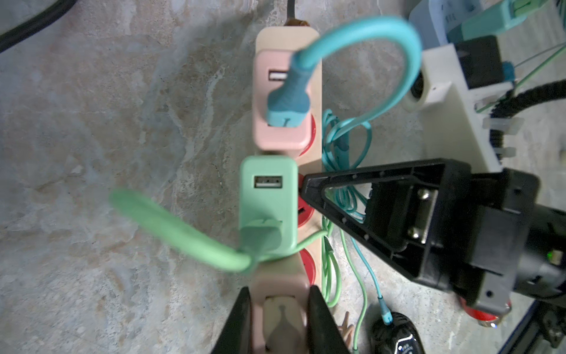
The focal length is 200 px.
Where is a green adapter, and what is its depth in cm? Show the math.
Location: (269, 202)
Edges: (239, 208), (297, 208)
Span in the image = 297 − 239 = 58 px
Physical span ≈ 2.6 cm
Distance = focal length × physical span ÷ span in the image = 200 × 2.6 ÷ 58 = 9.0 cm
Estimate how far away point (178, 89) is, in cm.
18.1
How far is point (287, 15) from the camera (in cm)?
20.8
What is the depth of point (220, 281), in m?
0.190
